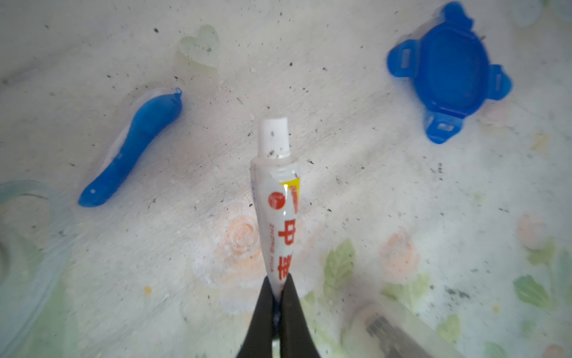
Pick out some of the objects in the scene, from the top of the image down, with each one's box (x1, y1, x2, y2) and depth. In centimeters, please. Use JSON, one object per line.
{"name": "blue plastic lid", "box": [387, 2, 512, 144], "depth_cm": 19.4}
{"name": "blue plastic handle", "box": [387, 39, 420, 78], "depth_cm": 18.9}
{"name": "blue plastic handle", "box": [487, 64, 512, 100], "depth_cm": 20.1}
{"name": "blue plastic handle", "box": [78, 88, 182, 207], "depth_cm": 15.2}
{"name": "blue plastic handle", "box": [424, 111, 463, 144], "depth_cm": 19.4}

